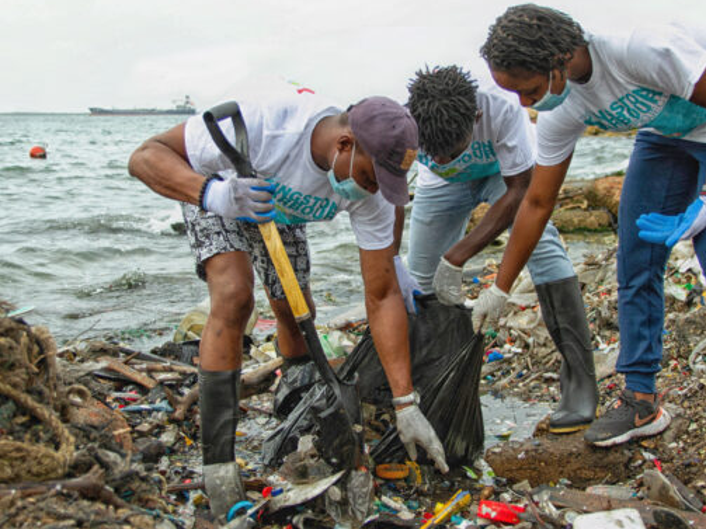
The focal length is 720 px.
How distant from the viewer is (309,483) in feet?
8.63

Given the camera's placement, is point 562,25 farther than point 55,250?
No

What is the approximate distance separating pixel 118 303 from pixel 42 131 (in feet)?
195

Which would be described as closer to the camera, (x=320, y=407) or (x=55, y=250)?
(x=320, y=407)

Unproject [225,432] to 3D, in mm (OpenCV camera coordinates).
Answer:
(-475, 626, 2676)

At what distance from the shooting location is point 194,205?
2.78 m

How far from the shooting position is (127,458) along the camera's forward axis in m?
2.02

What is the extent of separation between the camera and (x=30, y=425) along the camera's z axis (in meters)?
1.92

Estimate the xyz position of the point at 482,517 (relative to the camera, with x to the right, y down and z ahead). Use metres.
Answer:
(0.46, 0.90, 2.54)

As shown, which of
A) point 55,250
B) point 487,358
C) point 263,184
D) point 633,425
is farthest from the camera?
point 55,250

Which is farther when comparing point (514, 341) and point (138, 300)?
point (138, 300)

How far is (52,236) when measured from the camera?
1055cm

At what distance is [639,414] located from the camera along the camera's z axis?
3.04 metres

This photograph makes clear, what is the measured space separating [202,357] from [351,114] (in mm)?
1047

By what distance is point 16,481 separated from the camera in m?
1.77

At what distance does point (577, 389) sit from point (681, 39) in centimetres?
154

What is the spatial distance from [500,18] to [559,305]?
1.31 m

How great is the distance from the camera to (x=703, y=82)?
96.7 inches

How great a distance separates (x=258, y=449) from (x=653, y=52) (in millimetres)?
2368

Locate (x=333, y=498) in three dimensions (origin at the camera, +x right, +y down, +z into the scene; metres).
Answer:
(-0.07, 0.84, 2.58)

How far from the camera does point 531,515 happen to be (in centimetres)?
247

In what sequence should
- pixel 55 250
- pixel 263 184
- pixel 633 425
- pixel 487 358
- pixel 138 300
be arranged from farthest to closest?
pixel 55 250 → pixel 138 300 → pixel 487 358 → pixel 633 425 → pixel 263 184

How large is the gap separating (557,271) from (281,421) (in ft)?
5.01
